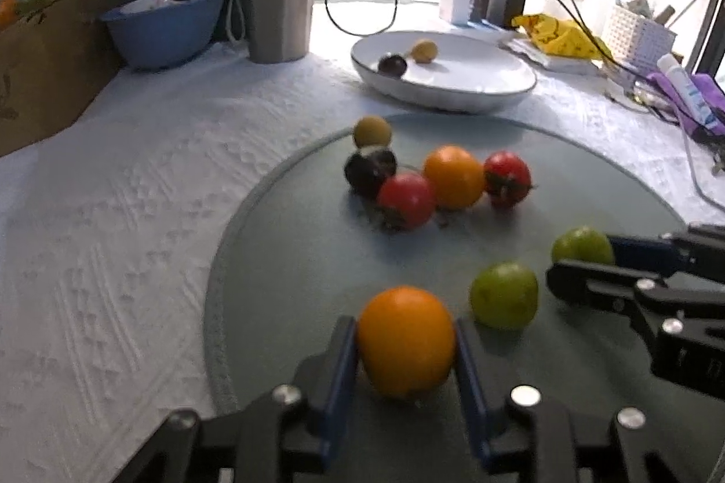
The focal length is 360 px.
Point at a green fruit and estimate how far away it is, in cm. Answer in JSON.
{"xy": [503, 294], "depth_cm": 13.3}
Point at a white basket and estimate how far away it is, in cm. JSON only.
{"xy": [635, 40], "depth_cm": 39.2}
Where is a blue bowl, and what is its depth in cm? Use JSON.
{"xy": [155, 32], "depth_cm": 26.1}
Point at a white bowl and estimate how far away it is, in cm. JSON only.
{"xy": [470, 77], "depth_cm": 32.7}
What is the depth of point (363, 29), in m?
0.437
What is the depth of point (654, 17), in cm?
38.4
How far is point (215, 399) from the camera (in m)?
0.111
